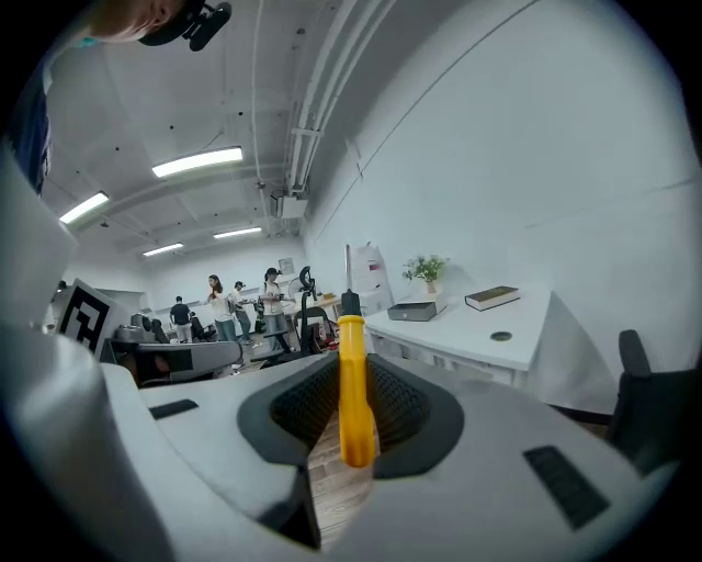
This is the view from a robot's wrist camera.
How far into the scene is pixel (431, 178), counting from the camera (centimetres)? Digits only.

99.1

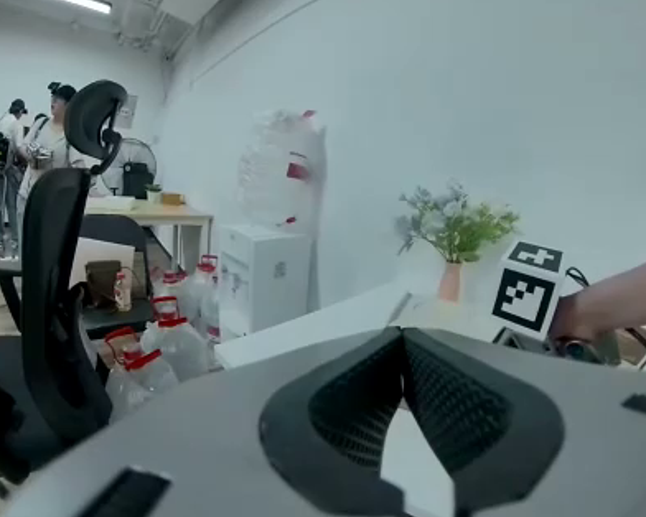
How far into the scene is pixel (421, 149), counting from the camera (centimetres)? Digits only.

72.2

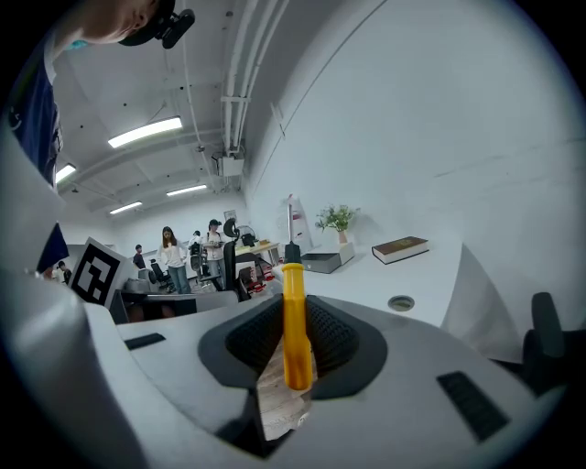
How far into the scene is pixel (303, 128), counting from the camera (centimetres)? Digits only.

117.9

